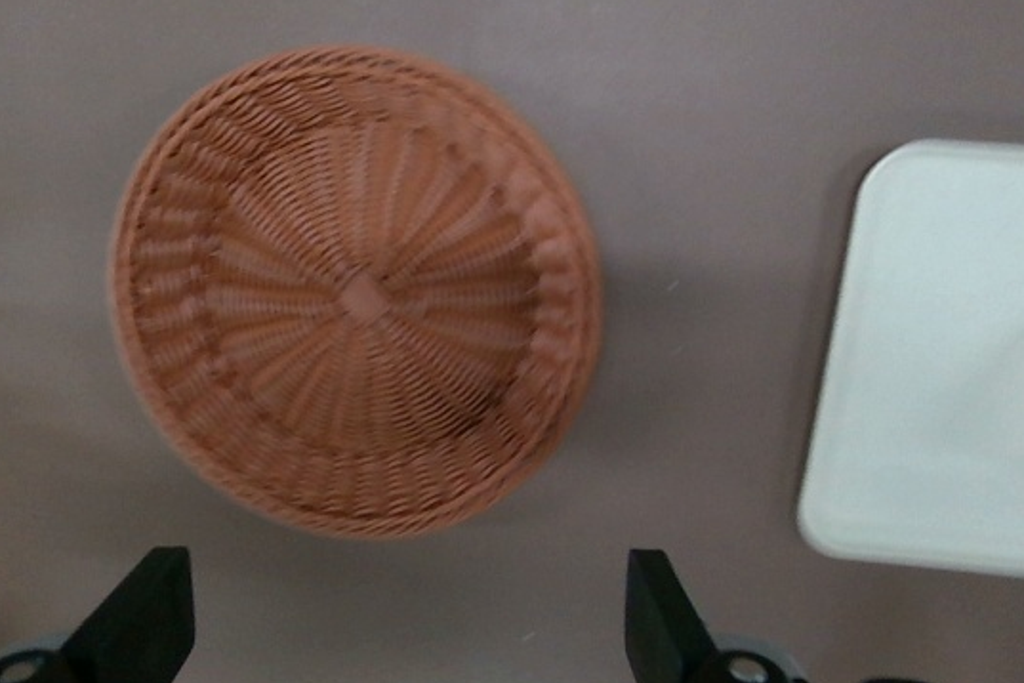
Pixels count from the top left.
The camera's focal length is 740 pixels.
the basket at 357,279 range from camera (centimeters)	47.0
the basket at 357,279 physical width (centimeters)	28.8
